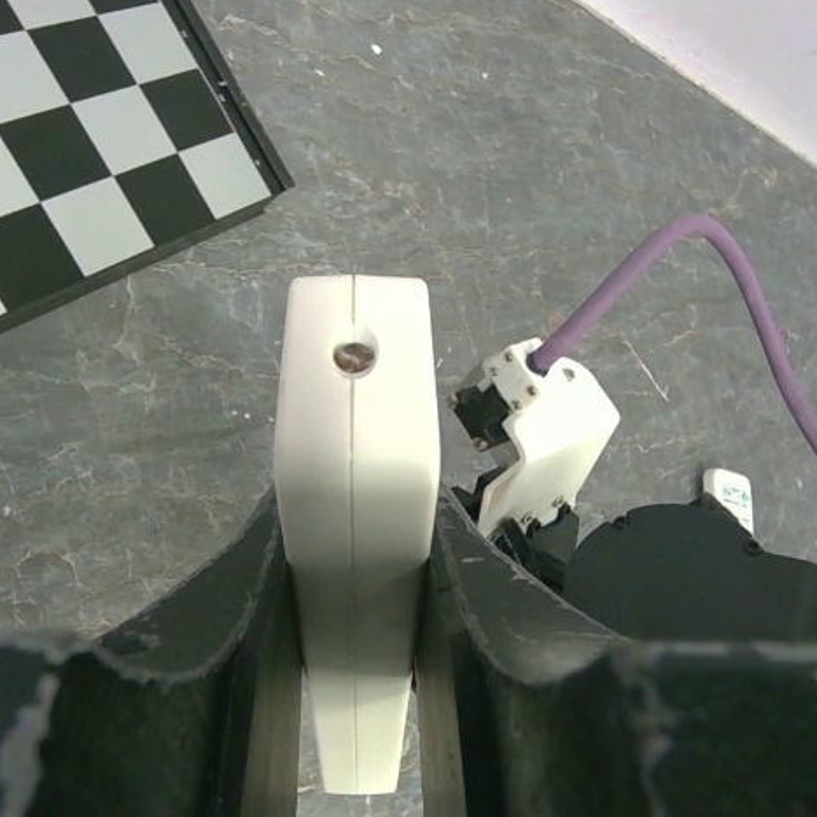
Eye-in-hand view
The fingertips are 226 millimeters off the floor.
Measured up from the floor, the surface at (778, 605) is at 246 millimeters.
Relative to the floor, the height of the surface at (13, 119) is 38 millimeters.
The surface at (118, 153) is 38 millimeters above the floor.
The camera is 351 millimeters above the floor.
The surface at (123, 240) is 38 millimeters above the floor.
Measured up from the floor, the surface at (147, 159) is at 37 millimeters.
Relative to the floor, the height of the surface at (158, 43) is 37 millimeters.
